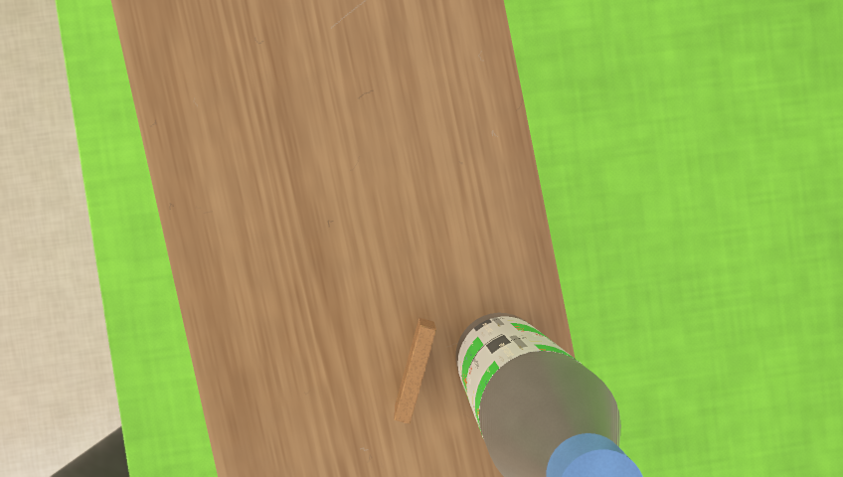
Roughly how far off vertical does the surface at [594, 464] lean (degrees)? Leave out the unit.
90
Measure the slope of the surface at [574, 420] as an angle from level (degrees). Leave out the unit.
64
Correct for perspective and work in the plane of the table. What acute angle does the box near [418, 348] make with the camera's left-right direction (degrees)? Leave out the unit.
75
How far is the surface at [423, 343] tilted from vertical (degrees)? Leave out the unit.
90
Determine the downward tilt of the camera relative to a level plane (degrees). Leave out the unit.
87
